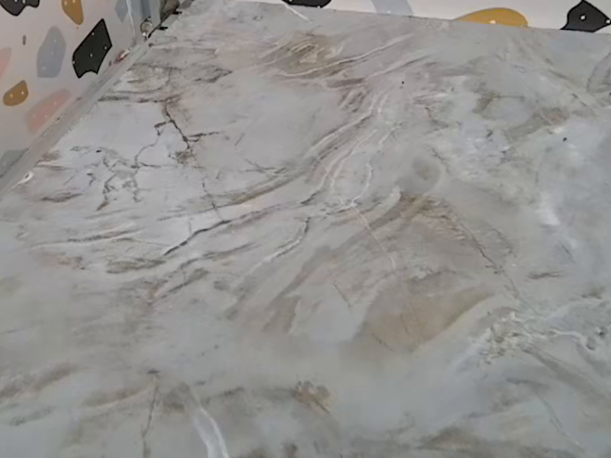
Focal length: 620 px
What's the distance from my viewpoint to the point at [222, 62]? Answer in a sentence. The distance between the lens and the point at [222, 62] is 16.9 in.
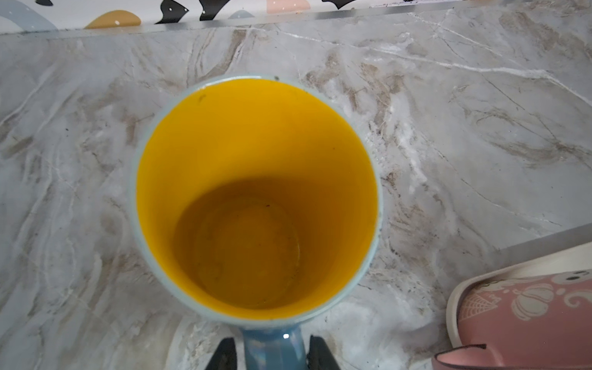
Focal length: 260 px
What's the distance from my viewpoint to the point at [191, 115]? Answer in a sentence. The distance between the lens and the point at [191, 115] is 3.6 in.
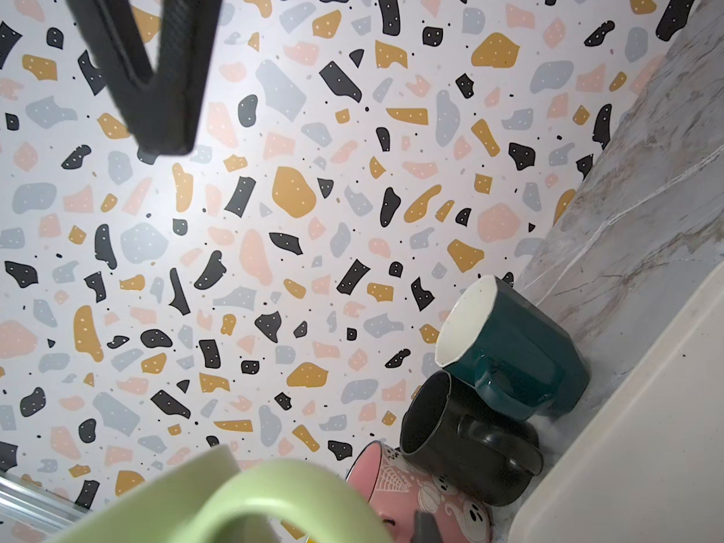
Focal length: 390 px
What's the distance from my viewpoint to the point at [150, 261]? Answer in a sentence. The distance between the lens and the point at [150, 261] is 23.1 in.
